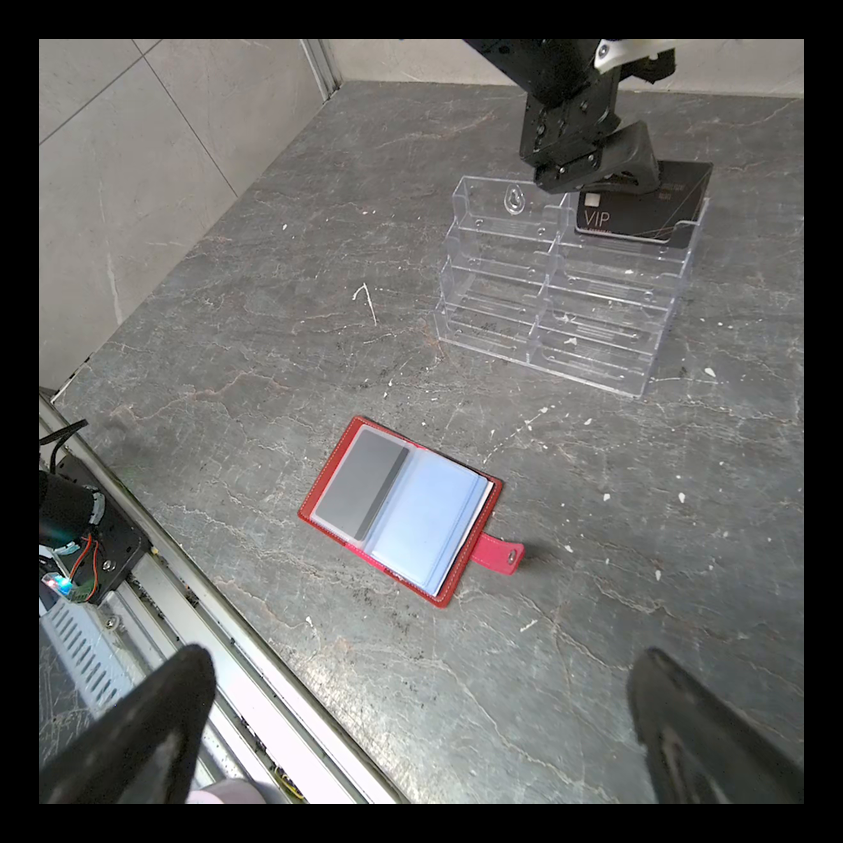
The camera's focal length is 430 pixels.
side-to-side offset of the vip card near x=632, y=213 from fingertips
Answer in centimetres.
16.2 to the right

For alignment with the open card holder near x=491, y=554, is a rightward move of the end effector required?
Yes

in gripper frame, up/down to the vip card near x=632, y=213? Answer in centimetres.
7.3 up

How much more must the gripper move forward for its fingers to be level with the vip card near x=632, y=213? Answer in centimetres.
29.3

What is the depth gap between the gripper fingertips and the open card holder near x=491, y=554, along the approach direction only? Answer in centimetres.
18.7

